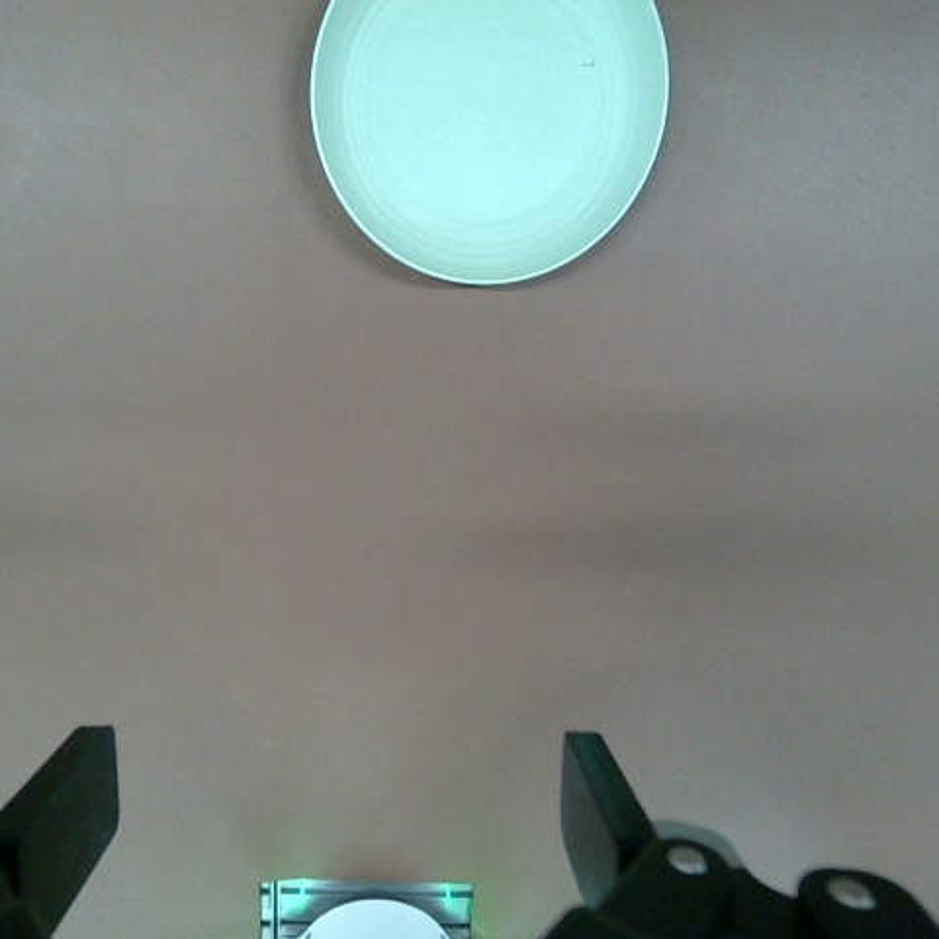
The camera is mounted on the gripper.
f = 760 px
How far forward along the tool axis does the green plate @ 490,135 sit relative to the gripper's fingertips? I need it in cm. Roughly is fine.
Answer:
About 37 centimeters
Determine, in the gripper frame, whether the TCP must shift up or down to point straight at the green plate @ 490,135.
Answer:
Up
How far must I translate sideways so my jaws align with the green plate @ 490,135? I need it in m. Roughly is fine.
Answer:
Right by 0.08 meters
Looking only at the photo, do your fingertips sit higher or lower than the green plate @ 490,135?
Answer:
Lower
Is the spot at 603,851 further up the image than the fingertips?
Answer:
No
